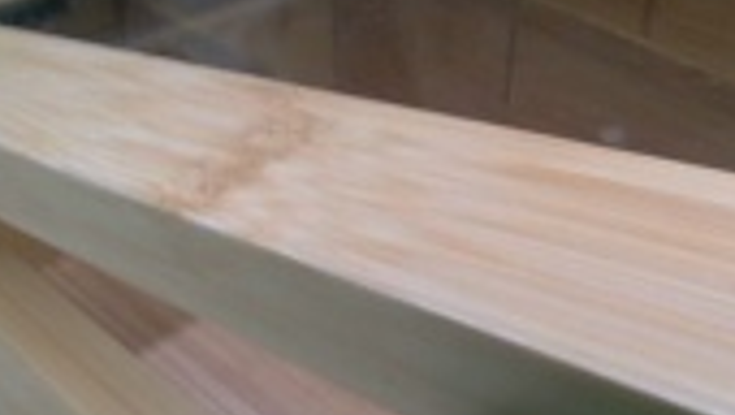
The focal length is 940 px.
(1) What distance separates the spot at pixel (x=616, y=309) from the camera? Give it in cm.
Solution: approximately 6.7 cm
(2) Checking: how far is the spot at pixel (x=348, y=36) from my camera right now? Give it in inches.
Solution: approximately 11.2 in
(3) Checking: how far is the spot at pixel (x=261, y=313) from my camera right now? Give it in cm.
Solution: approximately 8.9 cm
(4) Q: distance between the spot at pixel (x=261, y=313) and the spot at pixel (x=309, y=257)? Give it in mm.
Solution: approximately 11 mm
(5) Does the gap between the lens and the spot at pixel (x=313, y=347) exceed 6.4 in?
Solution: no
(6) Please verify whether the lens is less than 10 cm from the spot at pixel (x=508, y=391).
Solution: yes
